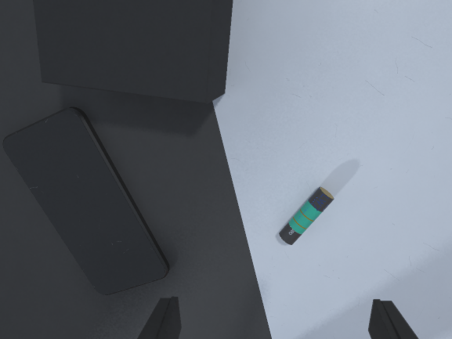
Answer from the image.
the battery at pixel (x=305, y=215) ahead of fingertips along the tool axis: 14 centimeters
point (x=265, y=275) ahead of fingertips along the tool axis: 15 centimeters
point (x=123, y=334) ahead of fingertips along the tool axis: 16 centimeters
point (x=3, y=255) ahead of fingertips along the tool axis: 17 centimeters
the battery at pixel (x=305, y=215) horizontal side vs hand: right
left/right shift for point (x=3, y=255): left by 24 centimeters
